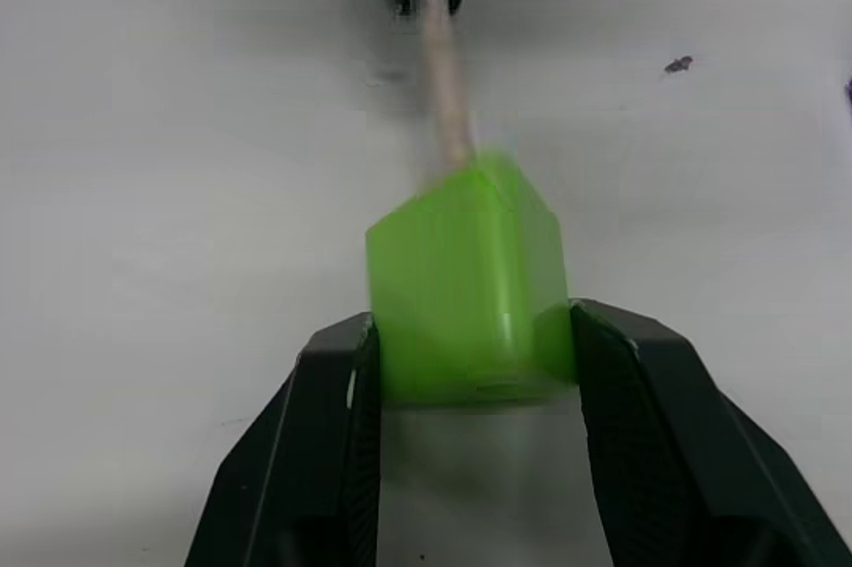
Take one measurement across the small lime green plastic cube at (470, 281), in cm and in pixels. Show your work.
Real size ≈ 2.9 cm
Endpoints: (370, 292), (564, 271)
Size in the image = √((564 − 370)² + (292 − 271)²) = 195 px
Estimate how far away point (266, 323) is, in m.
0.101
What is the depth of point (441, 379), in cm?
8.0
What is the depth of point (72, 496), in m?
0.089
